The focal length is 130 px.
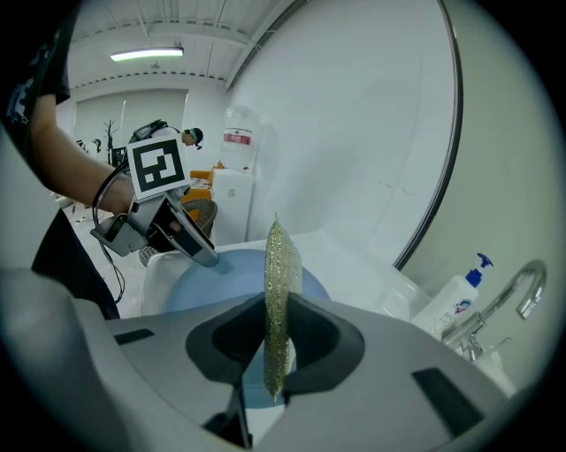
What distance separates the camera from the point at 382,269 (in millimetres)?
307

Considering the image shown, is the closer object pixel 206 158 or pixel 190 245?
pixel 190 245

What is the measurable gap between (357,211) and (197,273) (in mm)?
443

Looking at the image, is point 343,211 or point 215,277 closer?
point 215,277

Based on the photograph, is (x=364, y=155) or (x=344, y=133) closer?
(x=364, y=155)

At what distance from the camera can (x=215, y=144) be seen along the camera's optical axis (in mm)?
2742

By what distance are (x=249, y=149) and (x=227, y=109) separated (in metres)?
0.363

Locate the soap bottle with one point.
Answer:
(453,301)

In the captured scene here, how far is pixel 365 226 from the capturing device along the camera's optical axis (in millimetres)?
362

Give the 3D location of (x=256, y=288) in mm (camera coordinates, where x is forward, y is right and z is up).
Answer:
(237, -46, -117)

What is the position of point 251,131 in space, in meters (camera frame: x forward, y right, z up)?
(0.822, -0.205, 0.687)

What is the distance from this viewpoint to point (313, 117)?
19.18 inches

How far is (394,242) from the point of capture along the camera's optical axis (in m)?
0.291

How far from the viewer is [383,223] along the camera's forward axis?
1.040ft

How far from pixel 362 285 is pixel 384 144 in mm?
394

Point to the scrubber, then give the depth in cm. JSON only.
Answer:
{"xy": [279, 266], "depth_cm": 9.6}

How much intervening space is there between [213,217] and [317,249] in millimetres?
572

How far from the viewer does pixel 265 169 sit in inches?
34.74

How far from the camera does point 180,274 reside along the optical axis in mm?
202
